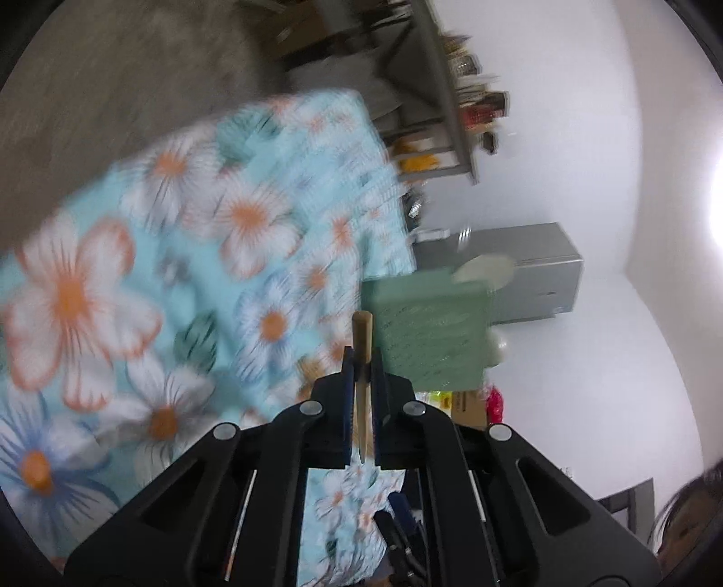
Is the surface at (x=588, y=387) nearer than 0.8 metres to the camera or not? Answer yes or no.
No.
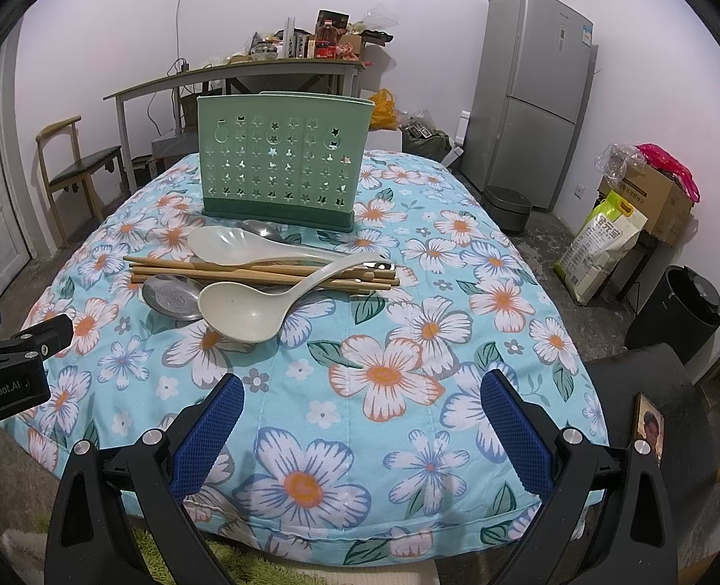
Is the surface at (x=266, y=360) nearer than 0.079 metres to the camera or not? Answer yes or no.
No.
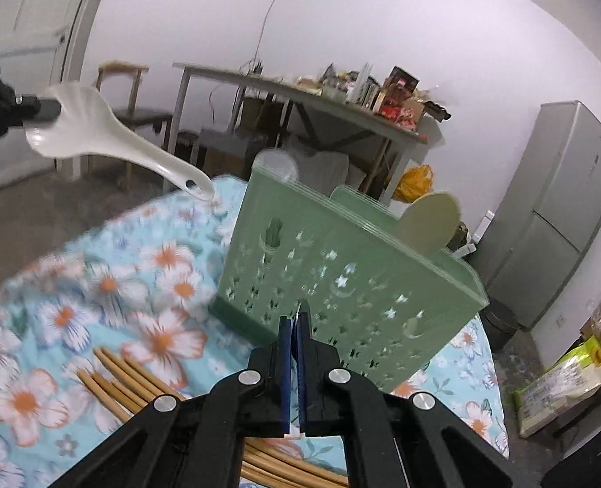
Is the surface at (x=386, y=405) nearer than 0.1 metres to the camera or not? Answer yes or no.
Yes.
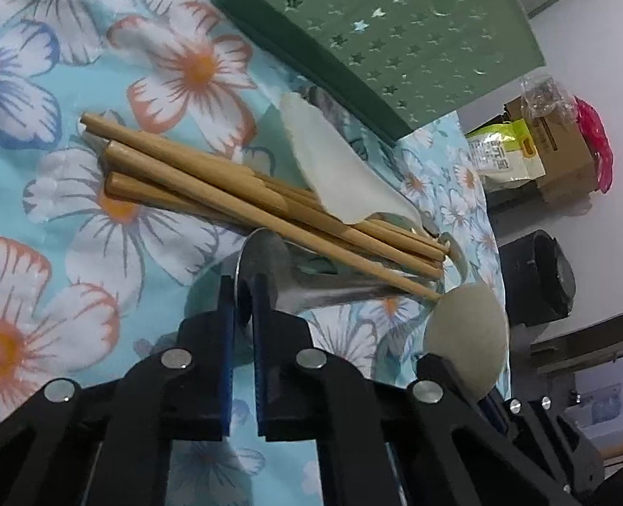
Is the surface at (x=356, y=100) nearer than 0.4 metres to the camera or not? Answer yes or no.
Yes.
